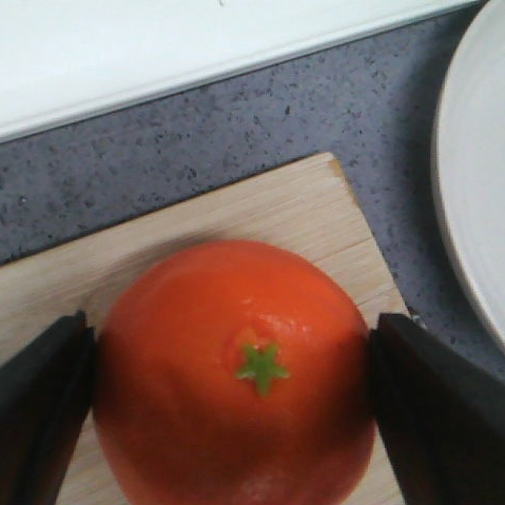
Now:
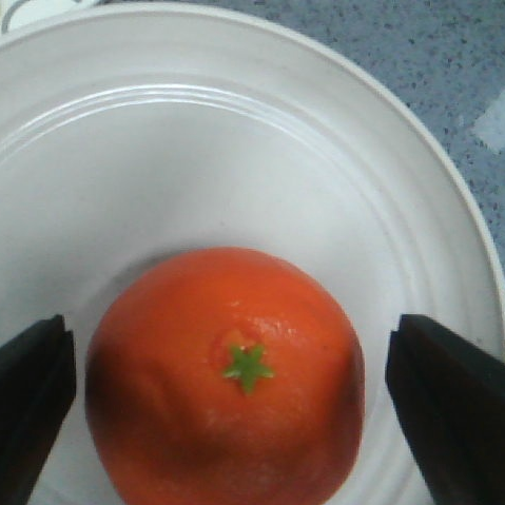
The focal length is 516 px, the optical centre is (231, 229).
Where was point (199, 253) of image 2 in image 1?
moved
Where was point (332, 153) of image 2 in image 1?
out of view
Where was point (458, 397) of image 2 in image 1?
on the gripper
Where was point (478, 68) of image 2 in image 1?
out of view
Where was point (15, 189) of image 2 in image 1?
out of view
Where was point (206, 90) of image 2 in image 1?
out of view
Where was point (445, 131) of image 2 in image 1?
out of view
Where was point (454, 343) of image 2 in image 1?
on the gripper
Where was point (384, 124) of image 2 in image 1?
out of view
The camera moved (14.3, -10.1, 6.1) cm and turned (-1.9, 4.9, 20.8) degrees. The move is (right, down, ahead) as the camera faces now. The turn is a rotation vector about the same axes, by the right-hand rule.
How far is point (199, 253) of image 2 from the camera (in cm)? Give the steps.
Match in image 1: it moved, so can't triangulate
Depth ≈ 13.3 cm
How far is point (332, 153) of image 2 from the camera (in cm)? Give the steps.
Match in image 1: out of view, so can't triangulate
Depth ≈ 18.2 cm
